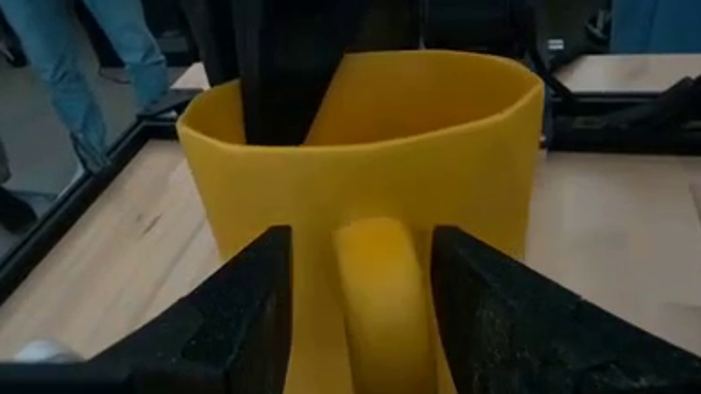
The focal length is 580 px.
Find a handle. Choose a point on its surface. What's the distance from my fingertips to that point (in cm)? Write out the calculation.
Where the fingertips would meet: pixel (373, 258), depth ≈ 11.0 cm
Handle: pixel (380, 268), depth ≈ 10.6 cm
Ahead = object depth − fingertip depth = 10.6 − 11.0 = -0.4 cm
Right of the fingertips ≈ 0.1 cm
Down from the fingertips ≈ 0.1 cm
Total distance = √(ahead² + right² + down²) = √((-0.4)² + 0.1² + 0.1²) = 0.4 cm
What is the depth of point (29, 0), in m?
1.828
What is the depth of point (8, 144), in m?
2.631
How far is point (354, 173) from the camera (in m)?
0.114
